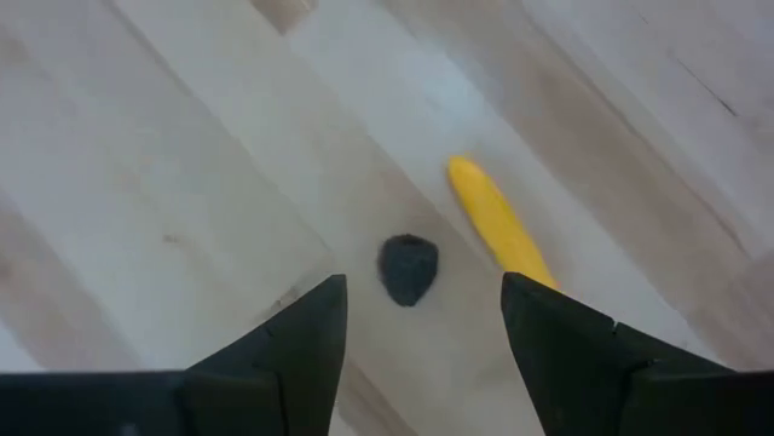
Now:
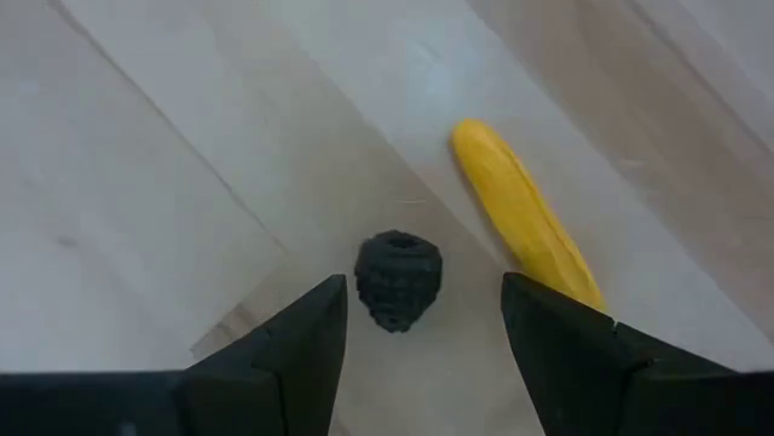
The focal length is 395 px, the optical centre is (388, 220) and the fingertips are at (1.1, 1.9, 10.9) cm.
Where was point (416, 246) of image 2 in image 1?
[421, 245]
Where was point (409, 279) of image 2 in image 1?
[415, 268]
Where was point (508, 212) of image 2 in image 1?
[487, 222]
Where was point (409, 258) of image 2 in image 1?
[415, 253]
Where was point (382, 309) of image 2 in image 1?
[396, 289]
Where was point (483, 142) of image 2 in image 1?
[470, 173]
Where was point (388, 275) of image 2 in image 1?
[400, 265]
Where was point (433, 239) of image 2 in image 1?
[434, 240]
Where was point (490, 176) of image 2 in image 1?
[475, 197]
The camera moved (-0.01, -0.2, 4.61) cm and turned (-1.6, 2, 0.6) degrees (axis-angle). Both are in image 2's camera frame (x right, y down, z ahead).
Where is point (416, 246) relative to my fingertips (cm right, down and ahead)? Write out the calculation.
Same point in image 1: (421, 245)
Lens distortion: small, but the point shifts too little to triangulate reliably
Estimated depth: about 10.9 cm
Right of the camera = (x - centre x) * depth / focal length = (416 - 388) * 10.9 / 395 = 0.8 cm
Down from the camera = (y - centre y) * depth / focal length = (246 - 220) * 10.9 / 395 = 0.7 cm
From the fingertips = (right, down, depth) - fingertips = (0.8, 0.7, 10.9) - (1.1, 1.9, 10.9) = (-0.3, -1.2, 0.0) cm
Is that point where the fingertips would close? maybe
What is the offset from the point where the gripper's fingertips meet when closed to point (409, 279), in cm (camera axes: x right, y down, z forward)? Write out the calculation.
Same point in image 1: (415, 268)
Lens distortion: small
Without the rotation = (415, 268) rotated by (1.6, -2, -0.6) degrees = (402, 257)
Parallax in y = 257 - 279 = -22 px
Pixels from centre = 257 - 220 = 37 px
Depth = (focal length * move down - pixels from centre * move ahead) / parallax = (395 * (-0.2) - 37 * 4.61) / (-22) = (-79 - 170.57) / (-22) = -249.57 / (-22) = 11.3 cm
Right of the camera = (x - centre x) * depth / focal length = (409 - 388) * 11.3 / 395 = 0.6 cm
Down from the camera = (y - centre y) * depth / focal length = (279 - 220) * 11.3 / 395 = 1.7 cm
From the fingertips = (right, down, depth) - fingertips = (0.6, 1.7, 11.3) - (1.1, 1.9, 10.9) = (-0.5, -0.2, 0.4) cm
Is that point where the fingertips would close? maybe
